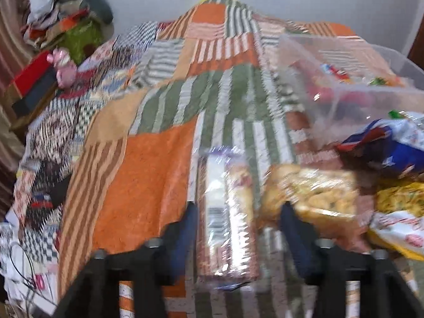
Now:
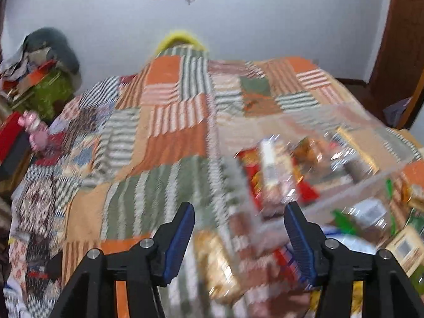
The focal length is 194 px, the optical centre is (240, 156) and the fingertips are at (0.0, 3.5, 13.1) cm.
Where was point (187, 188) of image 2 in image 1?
[242, 83]
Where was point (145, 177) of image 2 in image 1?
[193, 79]
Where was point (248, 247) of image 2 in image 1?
[307, 141]
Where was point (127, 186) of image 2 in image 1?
[171, 87]
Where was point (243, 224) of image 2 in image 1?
[300, 120]
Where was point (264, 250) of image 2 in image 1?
[325, 145]
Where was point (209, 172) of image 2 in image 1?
[262, 79]
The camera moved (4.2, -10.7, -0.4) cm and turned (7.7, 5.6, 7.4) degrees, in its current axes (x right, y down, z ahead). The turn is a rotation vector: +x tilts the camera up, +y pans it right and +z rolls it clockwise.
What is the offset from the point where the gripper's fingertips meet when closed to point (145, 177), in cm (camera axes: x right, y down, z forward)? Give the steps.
Match in image 1: (193, 79)
Lens distortion: too large to triangulate
Depth ≈ 29.3 cm
Right of the camera ≈ -15.8 cm
Down from the camera ≈ 3.5 cm
Offset = (right, down, depth) − fingertips = (-15.8, 3.5, 29.3) − (0.0, 3.5, 13.1) = (-15.8, 0.0, 16.2) cm
Between the fingers? no
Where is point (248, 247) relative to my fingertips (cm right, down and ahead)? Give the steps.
Match in image 1: (307, 141)
Lens distortion: too large to triangulate
Depth ≈ 21.4 cm
Right of the camera ≈ 1.0 cm
Down from the camera ≈ 10.9 cm
Offset = (right, down, depth) − fingertips = (1.0, 10.9, 21.4) − (0.0, 3.5, 13.1) = (1.0, 7.4, 8.3) cm
Between the fingers? no
